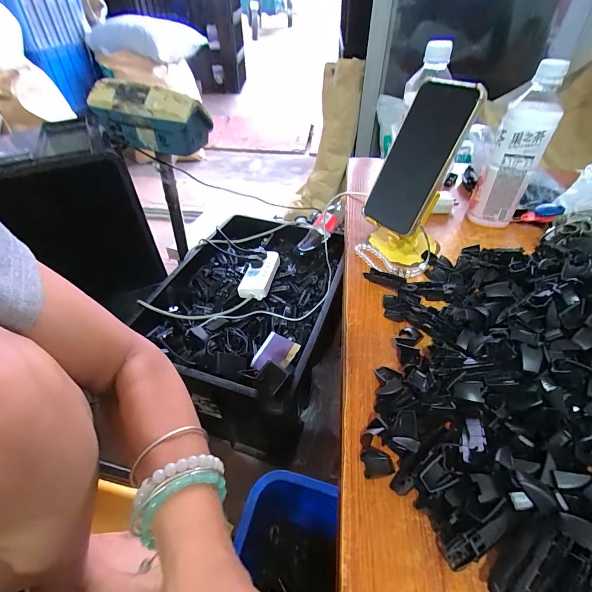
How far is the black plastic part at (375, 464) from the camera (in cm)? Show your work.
Edges: (361, 461), (392, 461)
True size ≈ 2.4 cm
Apparent size = 392 - 361 = 31 px
Focal length ≈ 330 px
Depth = focal length · true size / apparent size = 330 · 2.4 / 31 = 25.5 cm
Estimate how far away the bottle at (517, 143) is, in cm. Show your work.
Edges: (560, 59), (480, 225)
True size ≈ 25.2 cm
Apparent size = √((560 - 480)² + (225 - 59)²) = 184 px
Depth = focal length · true size / apparent size = 330 · 25.2 / 184 = 45.2 cm
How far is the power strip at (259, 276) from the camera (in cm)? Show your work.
Edges: (270, 251), (248, 299)
True size ≈ 14.3 cm
Apparent size = √((270 - 248)² + (299 - 251)²) = 53 px
Depth = focal length · true size / apparent size = 330 · 14.3 / 53 = 89.0 cm
